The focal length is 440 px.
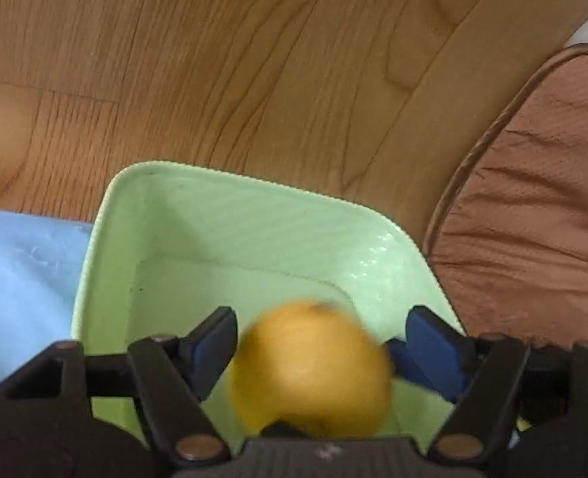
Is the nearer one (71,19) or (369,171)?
(71,19)

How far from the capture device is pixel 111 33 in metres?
0.200

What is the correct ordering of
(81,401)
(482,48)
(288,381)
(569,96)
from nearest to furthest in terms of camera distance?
(81,401), (288,381), (482,48), (569,96)

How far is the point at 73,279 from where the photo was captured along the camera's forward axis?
0.197 metres

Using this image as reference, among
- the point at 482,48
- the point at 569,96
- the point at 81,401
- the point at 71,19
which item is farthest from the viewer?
the point at 569,96

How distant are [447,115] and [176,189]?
0.189 metres

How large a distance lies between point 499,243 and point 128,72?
0.320 metres

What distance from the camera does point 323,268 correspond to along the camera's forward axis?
265mm

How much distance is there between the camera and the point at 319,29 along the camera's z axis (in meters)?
0.222

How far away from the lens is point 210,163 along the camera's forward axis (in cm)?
27.9

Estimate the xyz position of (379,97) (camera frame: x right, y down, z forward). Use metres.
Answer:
(0.054, -0.090, 0.267)

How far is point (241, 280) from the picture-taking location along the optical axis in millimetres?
246

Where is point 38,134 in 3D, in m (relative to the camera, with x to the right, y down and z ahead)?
(-0.155, -0.060, 0.227)

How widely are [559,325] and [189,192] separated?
0.312 metres

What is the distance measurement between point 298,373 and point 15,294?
137mm

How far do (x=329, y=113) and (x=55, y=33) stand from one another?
0.568ft

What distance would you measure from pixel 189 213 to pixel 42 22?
13.4 cm

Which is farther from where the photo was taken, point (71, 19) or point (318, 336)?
point (71, 19)

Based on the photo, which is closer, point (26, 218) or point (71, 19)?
point (71, 19)

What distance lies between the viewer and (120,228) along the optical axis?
0.187 m

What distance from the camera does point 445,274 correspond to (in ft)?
1.077

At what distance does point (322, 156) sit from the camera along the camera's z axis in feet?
0.963

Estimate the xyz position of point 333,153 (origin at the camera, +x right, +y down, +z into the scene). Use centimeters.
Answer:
(2.6, -5.8, 29.3)
